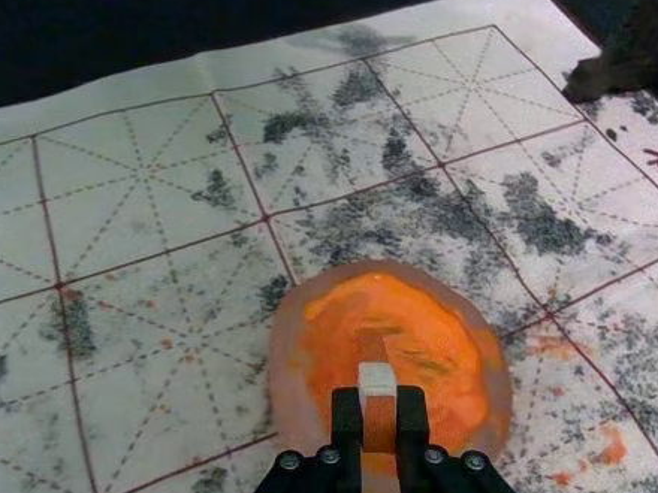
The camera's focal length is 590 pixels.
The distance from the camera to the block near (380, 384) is 15cm.
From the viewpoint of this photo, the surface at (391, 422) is 15cm away.
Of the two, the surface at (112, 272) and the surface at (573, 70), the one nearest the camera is the surface at (112, 272).
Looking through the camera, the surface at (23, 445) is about 23cm away.
